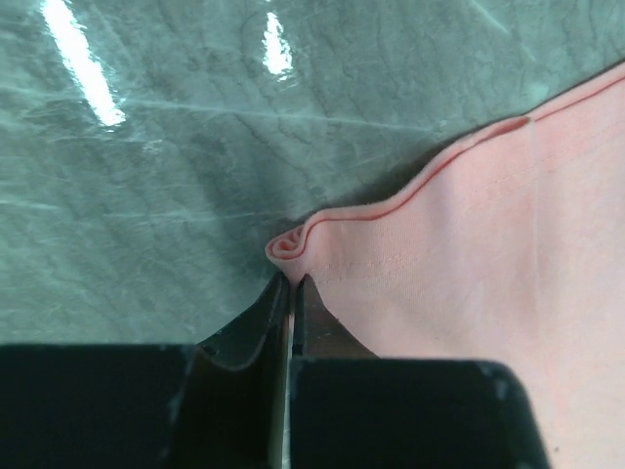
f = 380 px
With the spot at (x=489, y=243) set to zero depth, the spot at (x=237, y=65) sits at -1.9 inches.
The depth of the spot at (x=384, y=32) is 4.8 inches.
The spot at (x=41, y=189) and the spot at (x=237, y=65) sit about 2.9 inches from each other.
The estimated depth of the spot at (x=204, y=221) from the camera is 5.4 inches.
